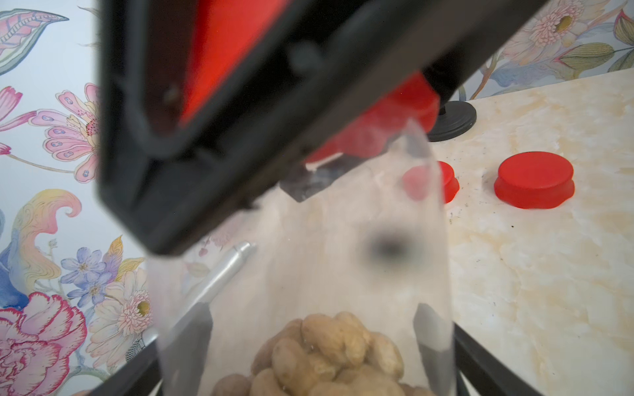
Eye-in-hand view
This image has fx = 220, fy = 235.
The camera depth at the spot at pixel (80, 185) is 0.320 m.
The range from the camera to the spot at pixel (527, 325) is 0.201 m.
From the lens, the spot at pixel (59, 109) is about 0.305 m away.
